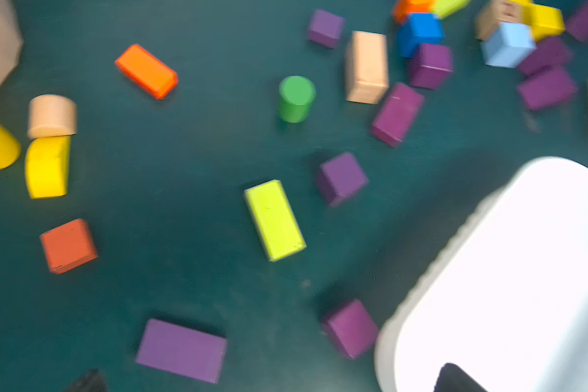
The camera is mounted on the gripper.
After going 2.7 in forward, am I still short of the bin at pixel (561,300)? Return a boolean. True
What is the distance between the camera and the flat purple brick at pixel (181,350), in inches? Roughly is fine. Approximately 10 in.
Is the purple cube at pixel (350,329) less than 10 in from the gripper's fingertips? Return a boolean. True
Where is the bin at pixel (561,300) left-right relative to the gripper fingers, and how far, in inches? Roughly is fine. Approximately 10 in to the right.
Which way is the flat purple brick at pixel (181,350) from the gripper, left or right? Left, as far as I can tell.
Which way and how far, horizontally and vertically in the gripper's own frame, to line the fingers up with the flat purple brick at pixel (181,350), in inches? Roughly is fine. Go 3 in to the left and 5 in down.
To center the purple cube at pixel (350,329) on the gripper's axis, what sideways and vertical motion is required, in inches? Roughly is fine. The in-plane displacement from the gripper axis to the purple cube at pixel (350,329) amounts to 2 in to the right and 4 in down.
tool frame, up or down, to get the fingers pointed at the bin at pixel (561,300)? For pointing at the bin at pixel (561,300), the required vertical shift in the gripper's own frame is down.
